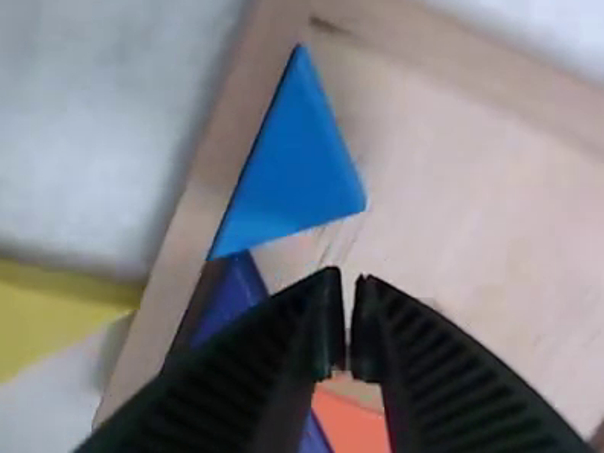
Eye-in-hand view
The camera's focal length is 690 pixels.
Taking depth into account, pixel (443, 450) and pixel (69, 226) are 9.8 centimetres apart.
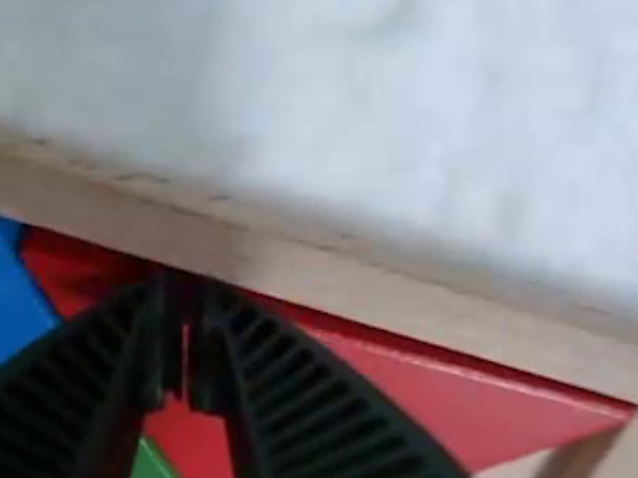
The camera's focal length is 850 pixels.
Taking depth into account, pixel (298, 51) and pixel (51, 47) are 3.4 centimetres apart.
